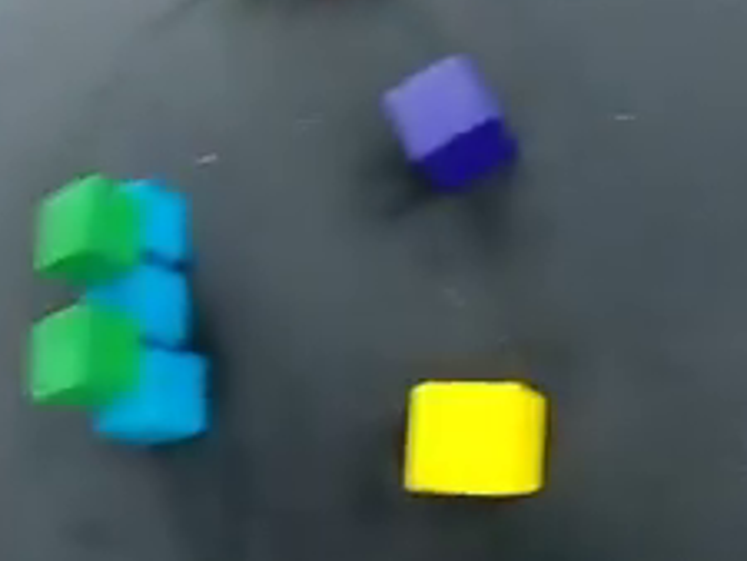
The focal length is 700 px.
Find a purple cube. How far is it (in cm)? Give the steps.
Pixel: (446, 114)
Edge pixels: (407, 145), (496, 101)
Apparent size = sqrt((496 - 407)**2 + (145 - 101)**2) = 99 px
Real size ~ 3.2 cm
Depth = focal length * real size / apparent size = 700 * 3.2 / 99 = 22.6 cm
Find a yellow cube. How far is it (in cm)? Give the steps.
Pixel: (476, 436)
Edge pixels: (476, 383), (476, 496)
Apparent size = 496 - 383 = 113 px
Real size ~ 3.1 cm
Depth = focal length * real size / apparent size = 700 * 3.1 / 113 = 19.2 cm
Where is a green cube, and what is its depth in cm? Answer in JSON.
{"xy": [84, 346], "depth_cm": 21.9}
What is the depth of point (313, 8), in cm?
28.9
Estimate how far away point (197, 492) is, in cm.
25.9
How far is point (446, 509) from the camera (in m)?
0.221
